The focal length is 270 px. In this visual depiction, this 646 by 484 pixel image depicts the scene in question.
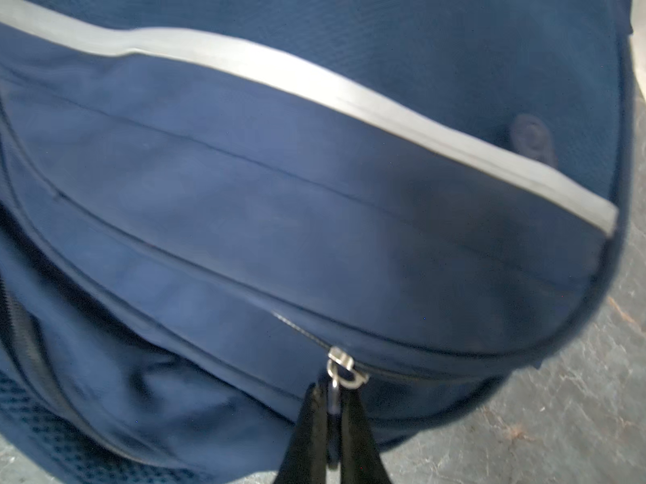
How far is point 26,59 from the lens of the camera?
0.105 m

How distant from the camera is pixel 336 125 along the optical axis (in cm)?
8.3

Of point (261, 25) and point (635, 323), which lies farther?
point (635, 323)

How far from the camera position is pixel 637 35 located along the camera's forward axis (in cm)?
28.4

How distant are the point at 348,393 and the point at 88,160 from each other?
115 mm

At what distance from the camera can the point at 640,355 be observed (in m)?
0.286

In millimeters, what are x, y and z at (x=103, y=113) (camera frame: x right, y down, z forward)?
(-78, -43, 100)

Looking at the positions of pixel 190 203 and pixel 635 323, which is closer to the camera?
pixel 190 203

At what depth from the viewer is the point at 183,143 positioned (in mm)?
91

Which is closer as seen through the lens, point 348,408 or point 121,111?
point 348,408

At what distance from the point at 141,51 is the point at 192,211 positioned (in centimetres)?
5.6

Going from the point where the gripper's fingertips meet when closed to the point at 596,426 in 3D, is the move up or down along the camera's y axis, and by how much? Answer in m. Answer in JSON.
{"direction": "down", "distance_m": 0.128}

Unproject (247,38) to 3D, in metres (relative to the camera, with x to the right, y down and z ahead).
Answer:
(-0.024, -0.060, 0.087)

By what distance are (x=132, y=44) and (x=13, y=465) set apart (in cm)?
21.0

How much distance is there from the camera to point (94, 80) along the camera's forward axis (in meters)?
0.100

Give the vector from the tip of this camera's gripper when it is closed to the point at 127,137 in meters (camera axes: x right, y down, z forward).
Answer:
(-0.070, -0.084, 0.002)

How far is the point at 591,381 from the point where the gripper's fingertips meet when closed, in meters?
0.335

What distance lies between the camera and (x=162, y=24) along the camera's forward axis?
94mm

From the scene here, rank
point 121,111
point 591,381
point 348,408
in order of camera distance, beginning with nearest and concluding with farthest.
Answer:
1. point 348,408
2. point 121,111
3. point 591,381

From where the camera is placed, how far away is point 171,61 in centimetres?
9.2

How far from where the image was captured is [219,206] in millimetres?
87

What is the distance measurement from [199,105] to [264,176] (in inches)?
1.22

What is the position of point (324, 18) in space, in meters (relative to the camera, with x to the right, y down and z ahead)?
(0.001, -0.064, 0.083)

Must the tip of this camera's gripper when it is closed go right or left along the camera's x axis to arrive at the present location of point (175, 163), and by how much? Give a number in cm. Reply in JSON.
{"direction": "left", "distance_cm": 5.0}

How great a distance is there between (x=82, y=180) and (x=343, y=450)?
0.378ft

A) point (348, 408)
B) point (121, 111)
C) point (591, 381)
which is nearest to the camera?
point (348, 408)
